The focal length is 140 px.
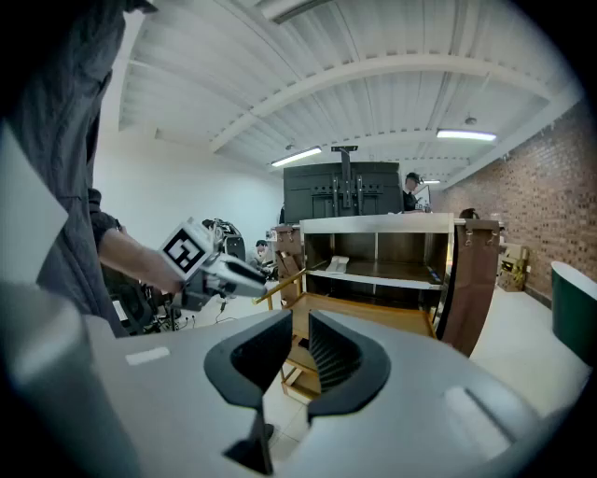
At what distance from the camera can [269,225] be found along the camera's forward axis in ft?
12.698

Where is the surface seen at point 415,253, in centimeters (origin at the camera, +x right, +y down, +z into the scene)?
(79.9, 9.3, 81.1)

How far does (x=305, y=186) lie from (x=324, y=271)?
88.9 cm

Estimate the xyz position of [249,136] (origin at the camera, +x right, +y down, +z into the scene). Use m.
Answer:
(-0.990, -2.057, 2.370)

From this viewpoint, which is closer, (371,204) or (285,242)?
(285,242)

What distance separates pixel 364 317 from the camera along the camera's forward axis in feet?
1.721

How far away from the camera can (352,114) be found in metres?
1.878

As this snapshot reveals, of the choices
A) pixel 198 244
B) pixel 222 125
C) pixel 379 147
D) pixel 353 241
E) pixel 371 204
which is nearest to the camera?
pixel 198 244

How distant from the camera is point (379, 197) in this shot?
120.7 cm

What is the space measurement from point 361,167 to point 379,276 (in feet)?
3.515

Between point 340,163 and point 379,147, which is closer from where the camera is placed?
point 340,163

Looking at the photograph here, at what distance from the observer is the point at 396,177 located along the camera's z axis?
3.879ft

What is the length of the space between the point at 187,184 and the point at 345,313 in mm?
3006

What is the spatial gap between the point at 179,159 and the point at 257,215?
7.015 ft

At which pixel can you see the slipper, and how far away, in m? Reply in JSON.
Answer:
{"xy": [336, 265], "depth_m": 0.805}

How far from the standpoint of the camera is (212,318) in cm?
144.3

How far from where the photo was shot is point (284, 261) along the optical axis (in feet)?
2.934

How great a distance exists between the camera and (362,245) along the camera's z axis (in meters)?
1.030
